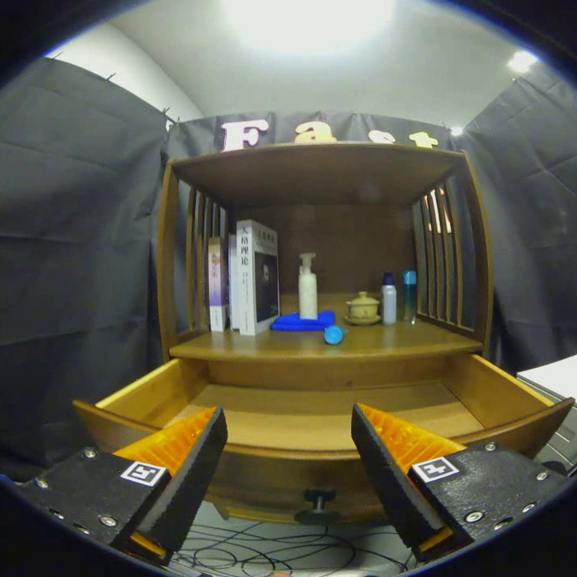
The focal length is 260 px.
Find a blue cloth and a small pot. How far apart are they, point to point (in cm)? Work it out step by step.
Blue cloth: at (289, 323), depth ≈ 57.9 cm
Small pot: at (361, 305), depth ≈ 57.8 cm
Difference across the image ≈ 16.8 cm
Depth difference = 57.9 - 57.8 = 0.1 cm
Distance = sqrt(difference across the image^2 + depth difference^2) = sqrt(16.8^2 + 0.1^2) = 16.8 cm
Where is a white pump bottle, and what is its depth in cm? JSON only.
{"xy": [307, 279], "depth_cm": 61.4}
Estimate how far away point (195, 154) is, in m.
1.184
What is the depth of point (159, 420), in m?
0.315
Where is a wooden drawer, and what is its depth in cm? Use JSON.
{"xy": [464, 405], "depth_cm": 33.2}
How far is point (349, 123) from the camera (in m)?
1.218
